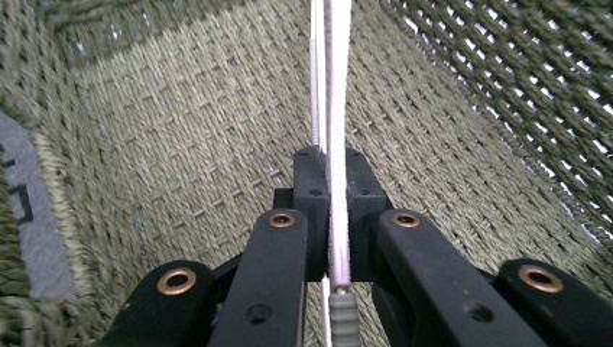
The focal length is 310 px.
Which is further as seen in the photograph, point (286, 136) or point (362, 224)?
point (286, 136)

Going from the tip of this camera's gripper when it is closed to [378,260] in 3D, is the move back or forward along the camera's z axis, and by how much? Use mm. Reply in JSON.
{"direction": "back", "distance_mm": 27}

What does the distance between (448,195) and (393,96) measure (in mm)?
83

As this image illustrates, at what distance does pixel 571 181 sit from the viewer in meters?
0.20

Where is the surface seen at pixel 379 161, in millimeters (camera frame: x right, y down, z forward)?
(50, -9, 215)

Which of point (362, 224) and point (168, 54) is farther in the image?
point (168, 54)

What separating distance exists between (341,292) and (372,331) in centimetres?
12.1

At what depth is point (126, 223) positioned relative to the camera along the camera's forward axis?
0.621 ft

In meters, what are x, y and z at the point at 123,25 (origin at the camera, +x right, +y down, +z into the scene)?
(-0.146, -0.118, 0.248)

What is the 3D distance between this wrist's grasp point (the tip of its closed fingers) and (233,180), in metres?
0.11

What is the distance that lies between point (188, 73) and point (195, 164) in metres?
0.08

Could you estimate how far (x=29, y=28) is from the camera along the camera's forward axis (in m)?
0.19

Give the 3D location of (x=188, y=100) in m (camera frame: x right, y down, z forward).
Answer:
(-0.085, -0.053, 0.226)

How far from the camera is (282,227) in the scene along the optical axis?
0.247ft

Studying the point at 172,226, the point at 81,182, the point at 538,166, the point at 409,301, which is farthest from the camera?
the point at 538,166

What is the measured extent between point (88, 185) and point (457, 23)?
26.3 centimetres

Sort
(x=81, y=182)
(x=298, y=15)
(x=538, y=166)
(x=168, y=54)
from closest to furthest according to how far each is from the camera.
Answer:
(x=81, y=182) < (x=538, y=166) < (x=168, y=54) < (x=298, y=15)

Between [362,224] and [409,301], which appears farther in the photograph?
[362,224]

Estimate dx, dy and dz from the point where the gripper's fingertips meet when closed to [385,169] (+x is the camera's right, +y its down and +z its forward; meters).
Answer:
(0.049, 0.002, 0.105)

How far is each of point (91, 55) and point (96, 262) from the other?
0.17 m

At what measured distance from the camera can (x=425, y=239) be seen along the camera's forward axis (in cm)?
7.1

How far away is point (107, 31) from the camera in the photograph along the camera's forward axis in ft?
0.80

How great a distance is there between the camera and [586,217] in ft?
0.67

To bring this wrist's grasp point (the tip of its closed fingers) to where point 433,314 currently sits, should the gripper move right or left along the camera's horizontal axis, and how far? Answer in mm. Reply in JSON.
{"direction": "right", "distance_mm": 17}

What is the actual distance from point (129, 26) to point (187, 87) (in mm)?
78

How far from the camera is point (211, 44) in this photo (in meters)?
0.25

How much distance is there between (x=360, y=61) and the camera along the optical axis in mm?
246
